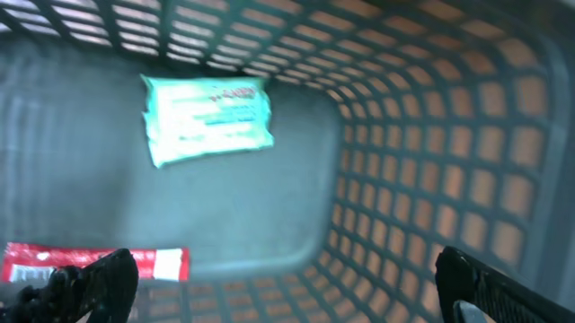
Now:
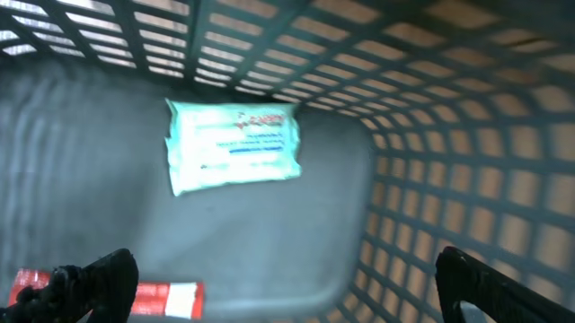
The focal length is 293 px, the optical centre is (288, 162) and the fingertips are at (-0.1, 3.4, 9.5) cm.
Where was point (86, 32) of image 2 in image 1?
[59, 8]
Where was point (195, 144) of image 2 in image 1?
[172, 117]
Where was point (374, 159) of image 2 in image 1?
[341, 128]
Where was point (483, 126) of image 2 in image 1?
[429, 90]
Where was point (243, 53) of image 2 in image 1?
[212, 27]
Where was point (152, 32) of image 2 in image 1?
[124, 8]
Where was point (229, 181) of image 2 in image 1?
[207, 152]
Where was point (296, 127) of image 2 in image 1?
[267, 100]
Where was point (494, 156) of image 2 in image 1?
[439, 117]
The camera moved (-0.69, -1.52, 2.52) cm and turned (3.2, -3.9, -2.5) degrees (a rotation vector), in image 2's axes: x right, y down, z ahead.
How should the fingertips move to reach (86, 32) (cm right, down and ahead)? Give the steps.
Same point in image 1: (59, 8)
Lens distortion: small
Without the rotation = (59, 8) rotated by (-3.2, 3.9, 2.5) degrees = (101, 26)
Parallax in x = 101 - 86 = 15 px
Pixels from centre = 101 - 288 = -187 px
Depth = (focal length * move right - pixels from centre * move ahead) / parallax = (293 * (-0.69) - (-187) * 2.52) / 15 = (-202.17 - (-471.24)) / 15 = 269.07 / 15 = 17.9 cm
Right of the camera: about -12.5 cm
Down from the camera: about -8.0 cm
Offset = (right, down, depth) - fingertips = (-12.5, -8.0, 17.9) - (-0.1, 3.4, 9.5) = (-12.4, -11.4, 8.4) cm
Is that point where the fingertips would close? no
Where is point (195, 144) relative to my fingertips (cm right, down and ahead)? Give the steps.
Same point in image 1: (172, 117)
Lens distortion: small
Without the rotation = (172, 117) rotated by (-3.2, 3.9, 2.5) degrees = (197, 130)
Parallax in y = 130 - 144 = -14 px
Pixels from centre = 130 - 162 = -32 px
Depth = (focal length * move down - pixels from centre * move ahead) / parallax = (293 * (-1.52) - (-32) * 2.52) / (-14) = (-445.36 - (-80.64)) / (-14) = -364.72 / (-14) = 26.1 cm
Right of the camera = (x - centre x) * depth / focal length = (195 - 288) * 26.1 / 293 = -8.3 cm
Down from the camera = (y - centre y) * depth / focal length = (144 - 162) * 26.1 / 293 = -1.6 cm
Offset = (right, down, depth) - fingertips = (-8.3, -1.6, 26.1) - (-0.1, 3.4, 9.5) = (-8.2, -5.0, 16.6) cm
Is that point where the fingertips would close? no
